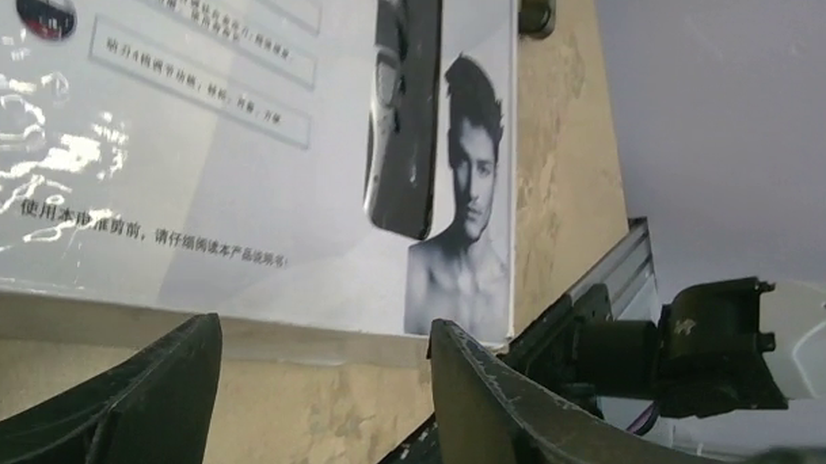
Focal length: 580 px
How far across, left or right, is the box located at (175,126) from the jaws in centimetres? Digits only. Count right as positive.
-4

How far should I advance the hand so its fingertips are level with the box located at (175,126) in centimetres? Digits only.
4

